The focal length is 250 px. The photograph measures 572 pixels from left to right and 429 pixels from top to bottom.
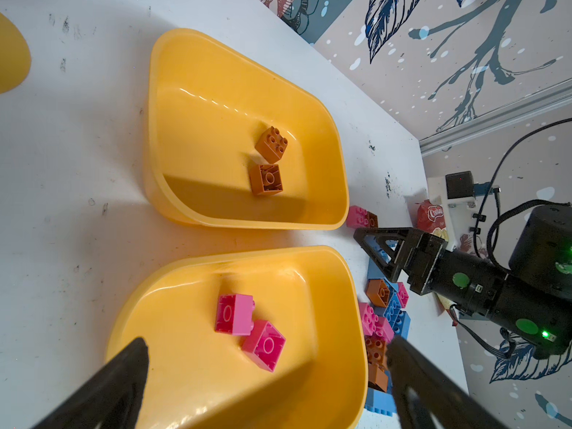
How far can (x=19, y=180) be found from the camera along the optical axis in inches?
6.07

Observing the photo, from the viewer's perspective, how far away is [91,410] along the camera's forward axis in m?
0.062

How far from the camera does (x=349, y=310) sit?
0.956 ft

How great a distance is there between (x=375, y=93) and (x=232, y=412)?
2.227 feet

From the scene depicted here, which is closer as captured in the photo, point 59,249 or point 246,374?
point 59,249

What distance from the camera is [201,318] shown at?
0.223m

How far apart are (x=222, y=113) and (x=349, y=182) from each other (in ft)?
0.901

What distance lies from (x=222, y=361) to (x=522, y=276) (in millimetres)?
293

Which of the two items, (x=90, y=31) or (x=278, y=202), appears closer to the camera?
(x=90, y=31)

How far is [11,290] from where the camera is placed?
0.143m

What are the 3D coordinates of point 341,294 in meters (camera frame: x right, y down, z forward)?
(0.064, 0.087, 0.297)

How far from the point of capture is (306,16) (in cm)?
44.4

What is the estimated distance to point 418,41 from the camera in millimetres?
526

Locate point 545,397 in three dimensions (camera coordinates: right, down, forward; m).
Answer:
(0.582, 0.386, 0.616)

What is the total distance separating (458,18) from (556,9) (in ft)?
0.563

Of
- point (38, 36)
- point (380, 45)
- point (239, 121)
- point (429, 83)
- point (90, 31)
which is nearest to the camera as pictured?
point (38, 36)

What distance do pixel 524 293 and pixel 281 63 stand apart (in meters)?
0.410

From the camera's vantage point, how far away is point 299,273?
319 millimetres

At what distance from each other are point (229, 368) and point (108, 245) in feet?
0.495

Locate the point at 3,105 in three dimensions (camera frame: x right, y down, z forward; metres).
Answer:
(-0.199, -0.072, 0.155)

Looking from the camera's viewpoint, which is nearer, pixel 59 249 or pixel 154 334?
pixel 59 249

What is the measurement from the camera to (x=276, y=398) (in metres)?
0.264

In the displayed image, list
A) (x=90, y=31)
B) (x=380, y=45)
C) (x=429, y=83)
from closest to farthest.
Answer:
(x=90, y=31)
(x=380, y=45)
(x=429, y=83)
